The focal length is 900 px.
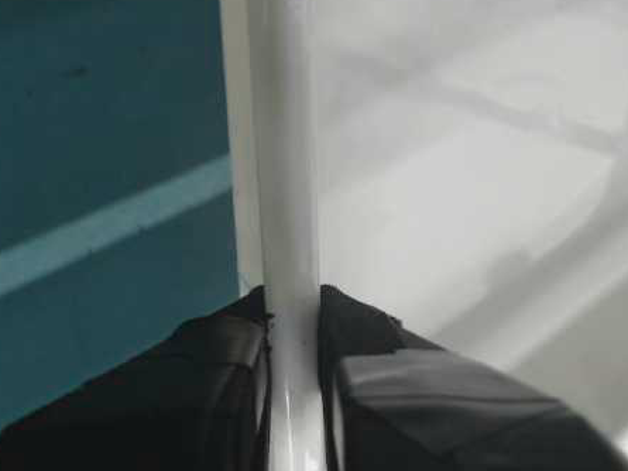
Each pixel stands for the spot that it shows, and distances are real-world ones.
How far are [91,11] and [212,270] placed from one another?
9.2 centimetres

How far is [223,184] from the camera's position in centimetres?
28.6

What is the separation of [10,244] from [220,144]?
0.071m

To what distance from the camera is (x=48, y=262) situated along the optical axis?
0.255m

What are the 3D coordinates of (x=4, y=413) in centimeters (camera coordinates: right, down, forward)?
(-9.0, 5.2, 26.0)

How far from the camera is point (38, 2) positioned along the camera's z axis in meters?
0.230

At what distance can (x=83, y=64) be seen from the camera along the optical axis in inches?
9.53

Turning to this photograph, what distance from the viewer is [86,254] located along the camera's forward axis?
0.855 ft

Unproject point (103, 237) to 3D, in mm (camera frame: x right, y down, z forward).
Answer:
(-62, 1, 262)

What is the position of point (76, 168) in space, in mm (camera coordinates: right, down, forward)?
(-66, -19, 251)

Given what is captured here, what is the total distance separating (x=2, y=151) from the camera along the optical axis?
0.236m

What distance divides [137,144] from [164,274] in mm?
43

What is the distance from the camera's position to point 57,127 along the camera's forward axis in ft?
0.797

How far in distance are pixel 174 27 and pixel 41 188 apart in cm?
5.9

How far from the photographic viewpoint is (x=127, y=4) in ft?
0.803

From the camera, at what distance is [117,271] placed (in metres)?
0.268

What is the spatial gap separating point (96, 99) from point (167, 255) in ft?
0.181

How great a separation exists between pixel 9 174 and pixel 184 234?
6.0 cm
